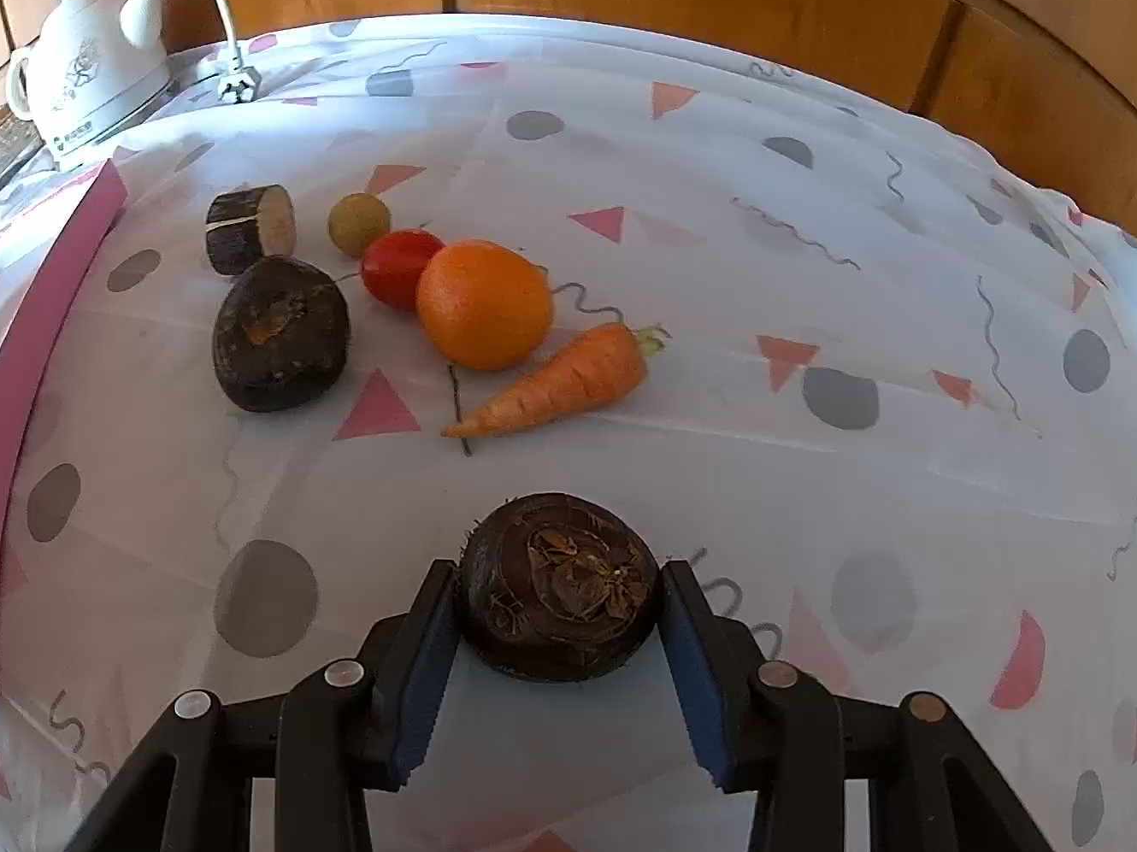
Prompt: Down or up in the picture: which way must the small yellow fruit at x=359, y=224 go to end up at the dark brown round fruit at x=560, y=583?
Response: Down

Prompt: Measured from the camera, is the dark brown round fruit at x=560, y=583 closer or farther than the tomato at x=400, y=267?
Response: Closer

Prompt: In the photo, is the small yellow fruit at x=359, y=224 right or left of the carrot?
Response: Left

